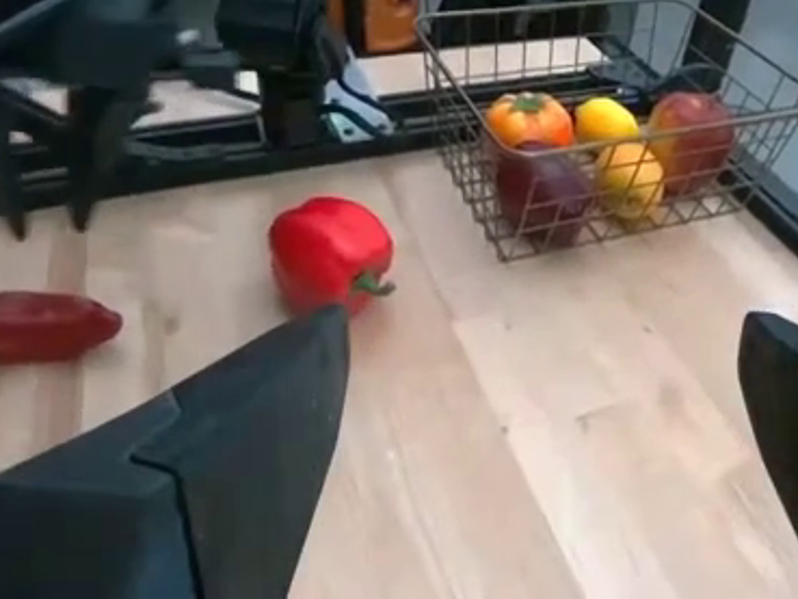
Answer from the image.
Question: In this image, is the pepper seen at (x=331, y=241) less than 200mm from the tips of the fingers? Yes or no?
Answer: No

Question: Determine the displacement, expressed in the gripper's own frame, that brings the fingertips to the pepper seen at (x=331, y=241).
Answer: Left: 111mm, down: 121mm, forward: 322mm

